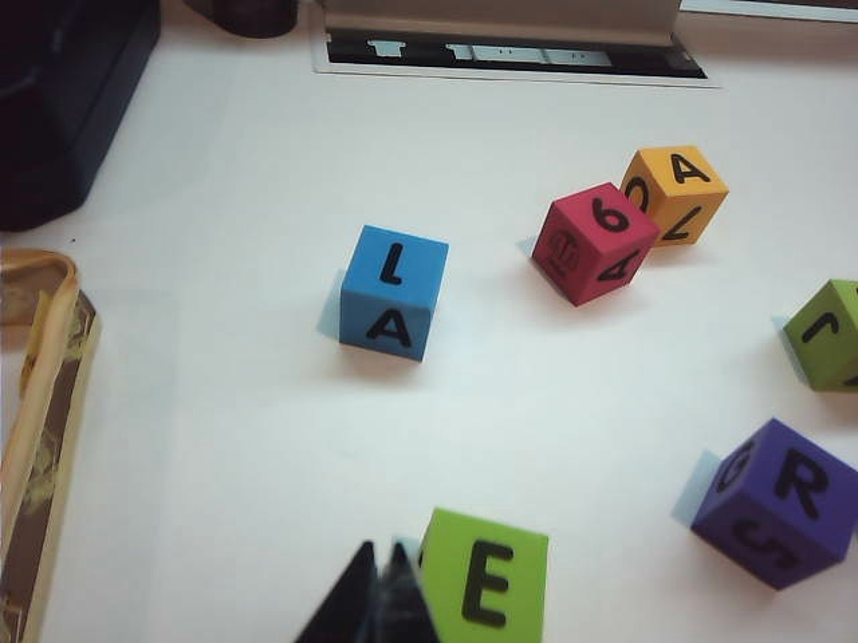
Could you tell me whether the block would fit into a gap 2.2 centimeters wide?
No

Give the depth of the desk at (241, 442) relative to the camera. (in cm) Leave out the unit.
31

Depth to the block, please. (in cm) Leave out the unit.
32

